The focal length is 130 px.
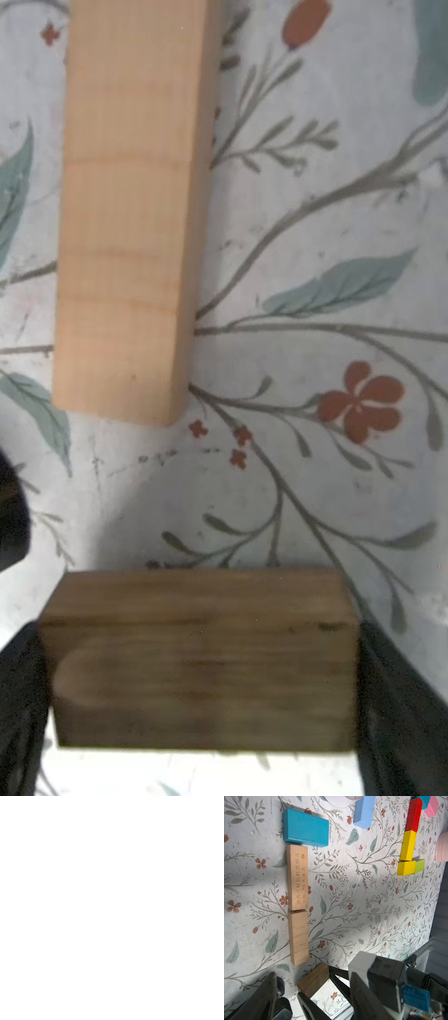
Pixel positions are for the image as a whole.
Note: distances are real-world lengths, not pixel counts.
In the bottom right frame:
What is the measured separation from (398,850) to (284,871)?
288 millimetres

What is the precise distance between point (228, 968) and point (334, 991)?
214 mm

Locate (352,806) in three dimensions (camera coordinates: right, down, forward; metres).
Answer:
(0.024, -0.150, 0.205)

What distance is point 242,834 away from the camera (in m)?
0.112

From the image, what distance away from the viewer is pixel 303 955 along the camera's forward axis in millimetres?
180

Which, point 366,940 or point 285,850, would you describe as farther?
point 366,940

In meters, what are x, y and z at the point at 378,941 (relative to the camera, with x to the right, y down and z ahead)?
(0.107, 0.082, 0.358)

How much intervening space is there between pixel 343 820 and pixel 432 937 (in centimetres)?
73.6

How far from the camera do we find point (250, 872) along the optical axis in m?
0.123

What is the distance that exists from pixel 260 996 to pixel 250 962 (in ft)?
0.339

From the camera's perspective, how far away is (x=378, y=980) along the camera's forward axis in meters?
0.113

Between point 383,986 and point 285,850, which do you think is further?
point 285,850

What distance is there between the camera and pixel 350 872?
0.233m

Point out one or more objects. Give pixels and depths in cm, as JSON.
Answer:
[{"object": "tan two-block column", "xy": [297, 877], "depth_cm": 15.0}, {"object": "teal block", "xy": [305, 827], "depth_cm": 14.4}]

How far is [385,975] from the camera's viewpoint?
0.364ft

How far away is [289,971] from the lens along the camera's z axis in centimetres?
18.5

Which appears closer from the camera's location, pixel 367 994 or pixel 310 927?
pixel 367 994

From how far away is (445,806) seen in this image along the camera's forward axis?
1.538ft
